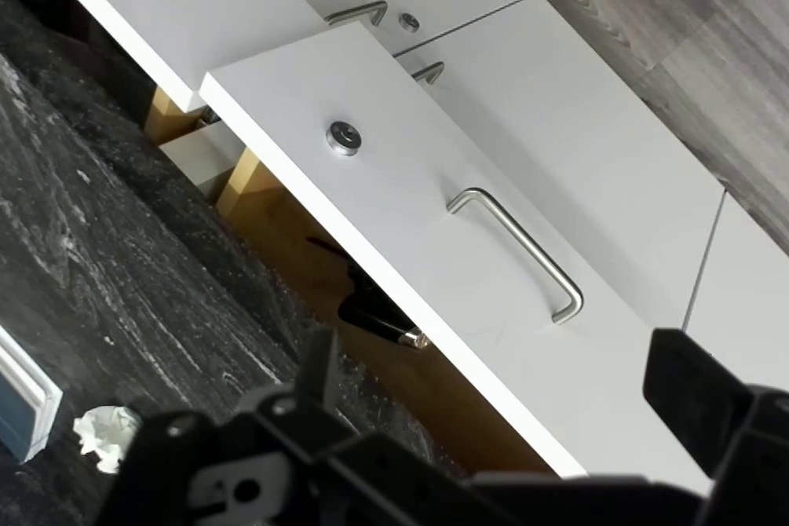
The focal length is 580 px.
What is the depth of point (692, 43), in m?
0.928
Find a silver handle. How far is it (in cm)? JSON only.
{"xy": [469, 195], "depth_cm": 39.9}
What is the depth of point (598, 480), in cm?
9.8
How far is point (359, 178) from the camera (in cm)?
37.0
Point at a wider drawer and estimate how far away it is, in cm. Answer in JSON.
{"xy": [556, 374], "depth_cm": 37.7}
